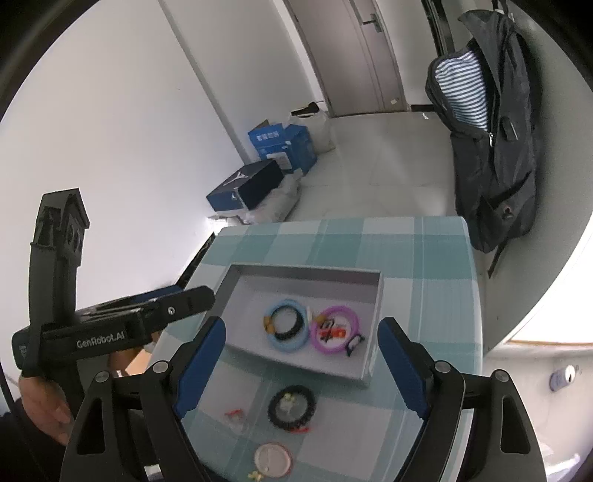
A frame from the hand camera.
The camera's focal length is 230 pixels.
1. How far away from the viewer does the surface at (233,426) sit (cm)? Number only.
19.9
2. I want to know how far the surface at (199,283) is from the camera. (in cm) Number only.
37.3
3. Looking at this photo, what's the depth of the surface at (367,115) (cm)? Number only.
194.5
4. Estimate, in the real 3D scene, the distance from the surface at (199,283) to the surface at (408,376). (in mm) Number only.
375
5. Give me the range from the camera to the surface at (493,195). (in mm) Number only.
287
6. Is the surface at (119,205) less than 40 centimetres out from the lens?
No
